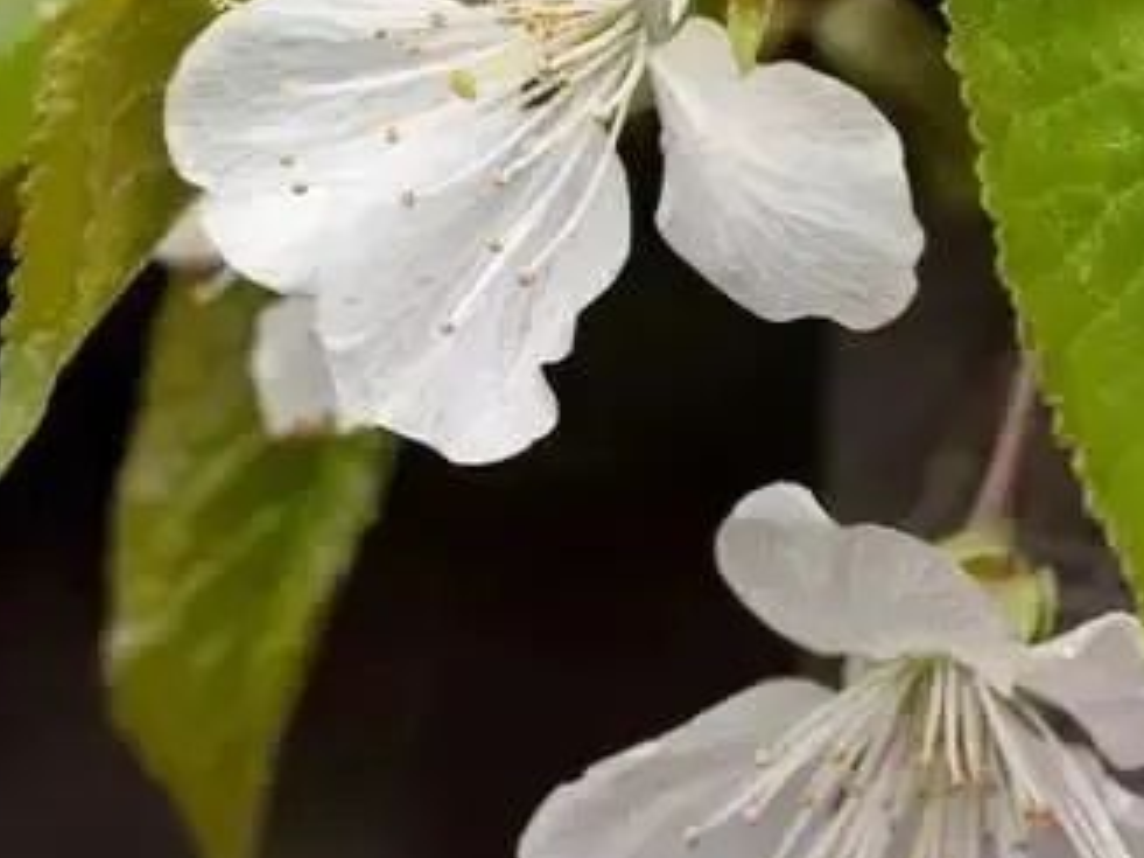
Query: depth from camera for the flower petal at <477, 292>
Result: 217 mm.
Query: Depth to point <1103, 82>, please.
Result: 209 mm.
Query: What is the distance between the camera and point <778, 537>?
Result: 215 mm.
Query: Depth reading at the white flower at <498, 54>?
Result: 222 mm.
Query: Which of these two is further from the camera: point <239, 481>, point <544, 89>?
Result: Point <239, 481>.
